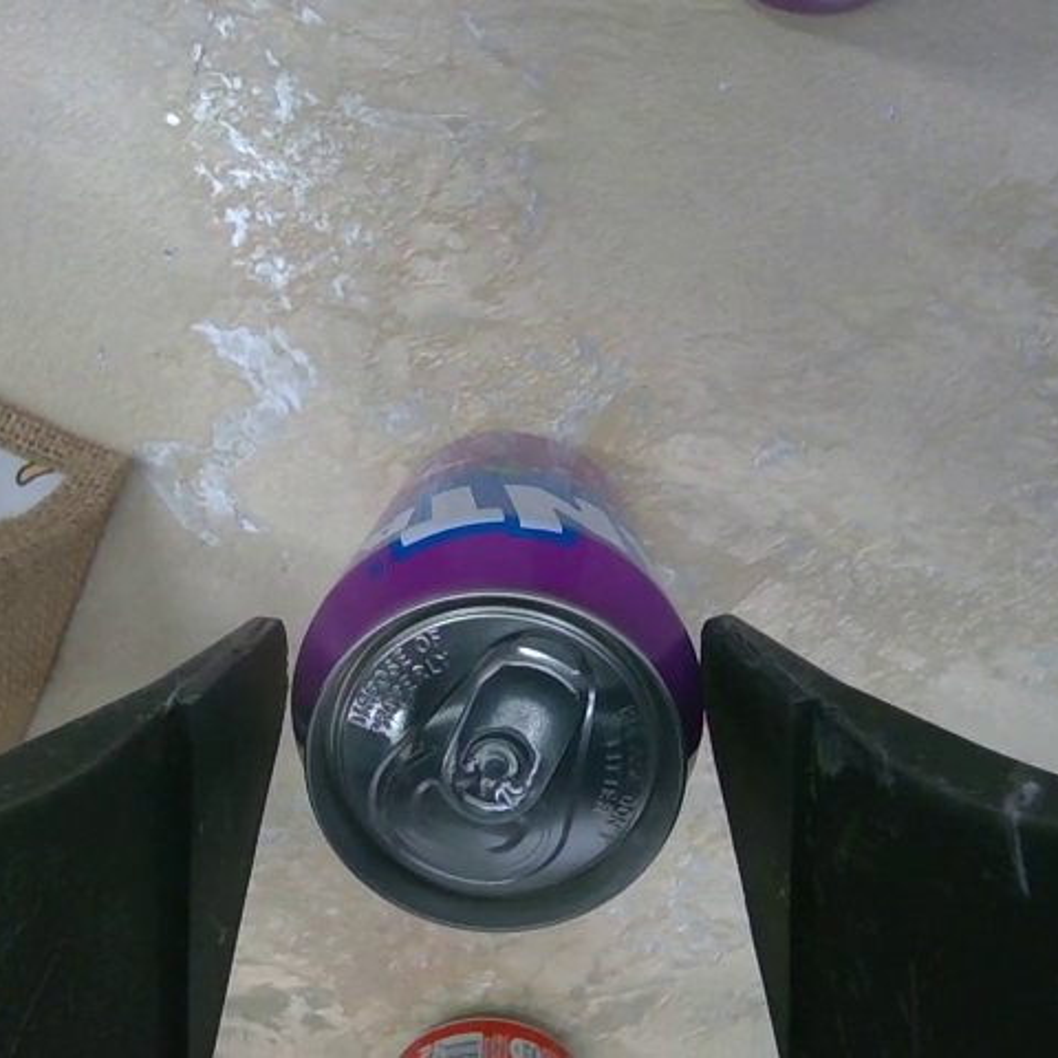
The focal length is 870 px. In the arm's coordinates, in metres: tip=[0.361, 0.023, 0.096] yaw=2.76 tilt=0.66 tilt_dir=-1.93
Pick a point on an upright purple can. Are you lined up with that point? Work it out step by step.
Upright purple can: pixel (497, 737)
Spot straight below the gripper: (492, 632)
Gap right in the picture: about 0.001 m
Gap up in the picture: about -0.005 m
Picture right, in the arm's axes = (cos(yaw), sin(yaw)) = (cos(2.76), sin(2.76)) = (-0.928, 0.372)
Picture up, in the arm's axes = (-sin(yaw), cos(yaw)) = (-0.372, -0.928)
Move = gap right * picture right + gap up * picture up = 0.001 * (-0.928, 0.372) + (-0.005) * (-0.372, -0.928) = (0.001, 0.005) m
Goal = tip + move = (0.361, 0.023) + (0.001, 0.005) = (0.362, 0.028) m
Distance to move = sqrt(0.001^2 + 0.005^2) = 0.005 m
Lined up (within 0.02 m)? 0.005 < 0.02, so yes
